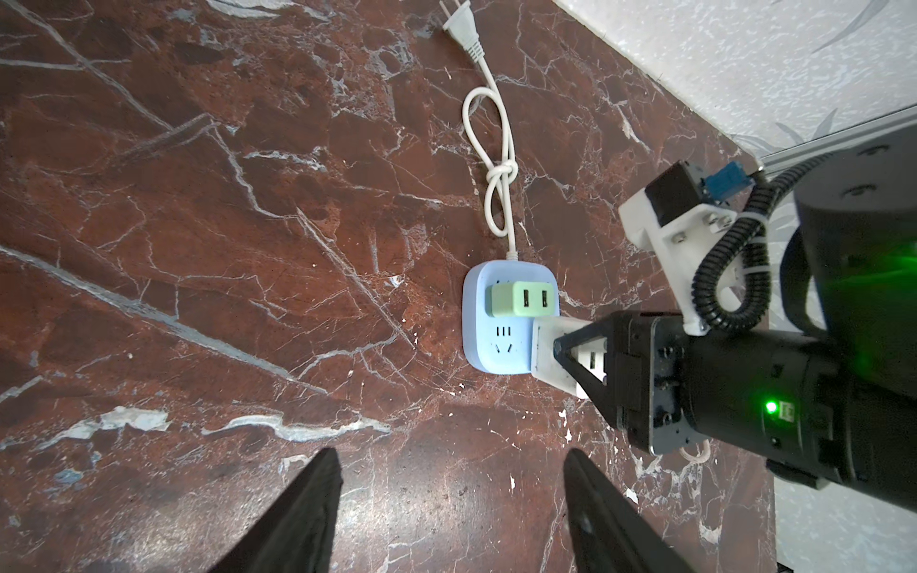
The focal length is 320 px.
Identify whether the green USB charger is left or right of the gripper in the image.
Right

Must the jaws be moved left so they line up with the blue power strip?
No

What distance is the blue power strip from the camera at?
28.0 centimetres

How far is it, along the gripper's heading, from the fingertips to the green USB charger?
16.0 centimetres

